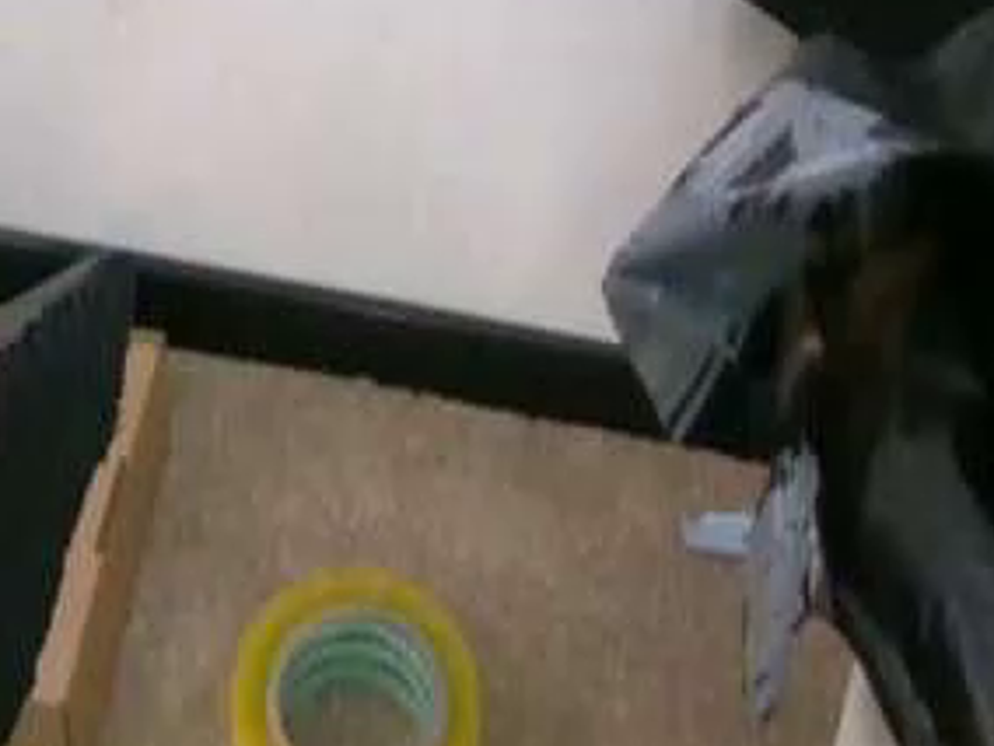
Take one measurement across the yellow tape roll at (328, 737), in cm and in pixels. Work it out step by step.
Actual size ≈ 11.5 cm
Edge pixels: (232, 737), (477, 737)
Apparent size = 477 - 232 = 245 px
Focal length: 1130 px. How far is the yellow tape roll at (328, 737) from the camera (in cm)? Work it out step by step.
Distance = focal length * actual size / apparent size = 1130 * 11.5 / 245 = 53.0 cm
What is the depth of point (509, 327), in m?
0.700
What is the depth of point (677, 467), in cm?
70.9
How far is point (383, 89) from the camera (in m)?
0.628
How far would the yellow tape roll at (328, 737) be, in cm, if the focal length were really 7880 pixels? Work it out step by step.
Distance = focal length * actual size / apparent size = 7880 * 11.5 / 245 = 369.9 cm
